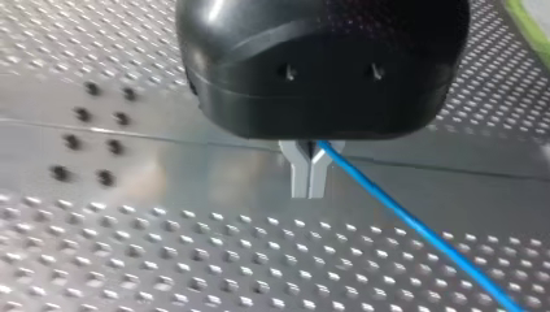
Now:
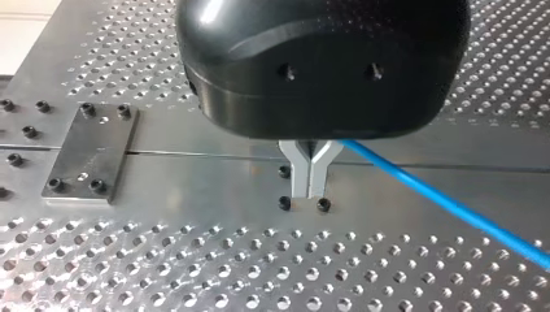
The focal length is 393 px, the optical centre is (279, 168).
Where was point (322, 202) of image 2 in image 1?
[103, 173]
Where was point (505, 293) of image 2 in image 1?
[273, 271]
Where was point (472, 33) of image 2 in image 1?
hidden
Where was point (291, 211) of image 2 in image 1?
[66, 181]
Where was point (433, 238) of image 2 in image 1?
[217, 215]
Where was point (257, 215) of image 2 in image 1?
[23, 183]
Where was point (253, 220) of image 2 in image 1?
[17, 188]
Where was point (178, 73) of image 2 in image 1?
out of view
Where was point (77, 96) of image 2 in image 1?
out of view
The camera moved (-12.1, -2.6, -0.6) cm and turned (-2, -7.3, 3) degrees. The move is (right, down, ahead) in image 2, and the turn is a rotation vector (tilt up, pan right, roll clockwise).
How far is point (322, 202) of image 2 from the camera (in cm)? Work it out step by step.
In image 1: (103, 173)
Lens distortion: small
Without the rotation = (103, 173) rotated by (2, 7.3, -3) degrees = (160, 167)
Disparity in x = 160 - 322 = -162 px
Pixels from centre = 160 - 279 = -119 px
Depth = (focal length × move right - pixels from centre × move ahead) / disparity = (393 × (-12.1) - (-119) × (-0.6)) / (-162) = (-4755.3 - 71.4) / (-162) = -4826.7 / (-162) = 29.8 cm
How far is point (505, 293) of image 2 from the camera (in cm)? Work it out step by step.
In image 1: (273, 271)
Lens distortion: small
Without the rotation = (273, 271) rotated by (2, 7.3, -3) degrees = (328, 256)
Disparity in x = 328 - 505 = -177 px
Pixels from centre = 328 - 279 = 49 px
Depth = (focal length × move right - pixels from centre × move ahead) / disparity = (393 × (-12.1) - 49 × (-0.6)) / (-177) = (-4755.3 - (-29.4)) / (-177) = -4725.9 / (-177) = 26.7 cm
